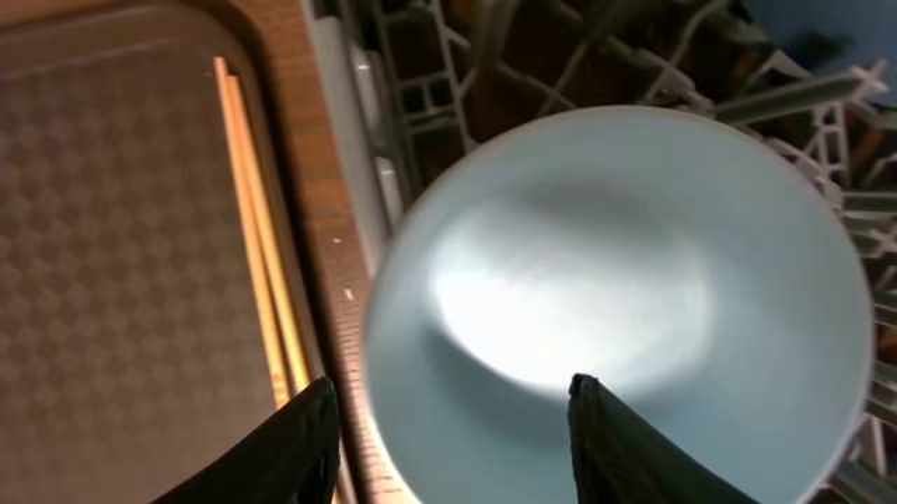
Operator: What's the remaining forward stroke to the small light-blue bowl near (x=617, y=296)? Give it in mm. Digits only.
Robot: 52
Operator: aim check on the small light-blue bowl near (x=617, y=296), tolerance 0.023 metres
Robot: no
